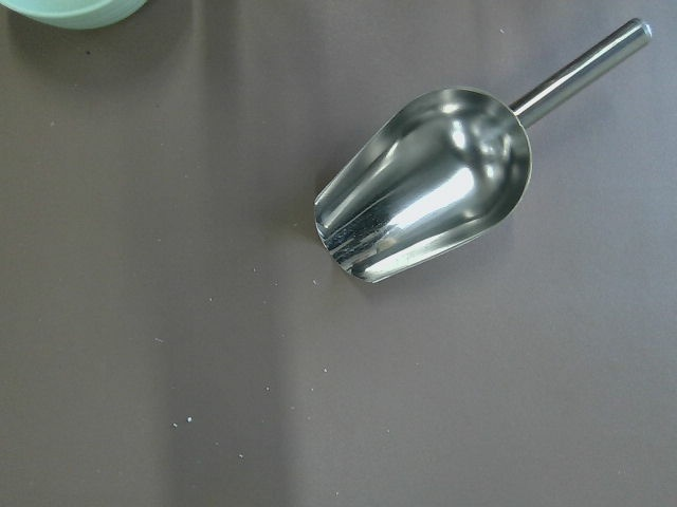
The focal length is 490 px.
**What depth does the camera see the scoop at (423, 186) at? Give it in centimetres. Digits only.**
32.5

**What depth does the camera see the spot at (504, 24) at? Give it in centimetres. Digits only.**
35.3

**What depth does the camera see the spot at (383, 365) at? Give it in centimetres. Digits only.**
34.6

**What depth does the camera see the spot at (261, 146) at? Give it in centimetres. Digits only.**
35.2

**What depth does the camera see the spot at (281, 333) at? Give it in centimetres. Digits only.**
34.8

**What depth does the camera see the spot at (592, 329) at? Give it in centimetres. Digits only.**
34.5

